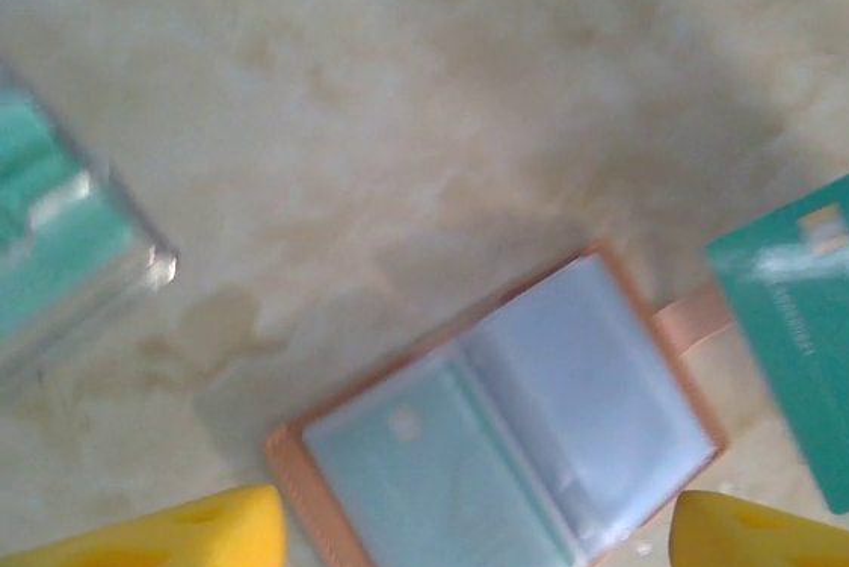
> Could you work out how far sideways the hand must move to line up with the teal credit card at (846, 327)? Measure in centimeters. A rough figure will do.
right by 9 cm
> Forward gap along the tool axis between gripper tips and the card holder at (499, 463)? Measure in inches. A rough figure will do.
approximately 4 in
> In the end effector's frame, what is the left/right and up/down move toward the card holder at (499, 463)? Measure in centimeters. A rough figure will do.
right by 1 cm, down by 7 cm
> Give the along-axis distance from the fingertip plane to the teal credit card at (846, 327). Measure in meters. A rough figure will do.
approximately 0.06 m
